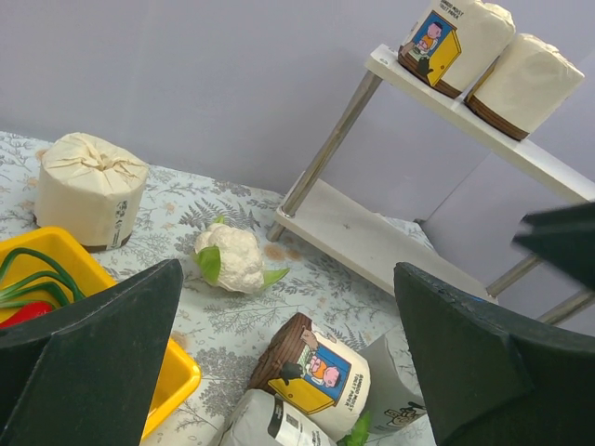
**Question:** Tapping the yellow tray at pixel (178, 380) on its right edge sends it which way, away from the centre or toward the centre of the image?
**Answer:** Away from the centre.

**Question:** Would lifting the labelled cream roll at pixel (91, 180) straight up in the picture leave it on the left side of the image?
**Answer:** Yes.

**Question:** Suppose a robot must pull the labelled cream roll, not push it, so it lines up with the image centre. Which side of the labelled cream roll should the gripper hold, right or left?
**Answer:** Right.

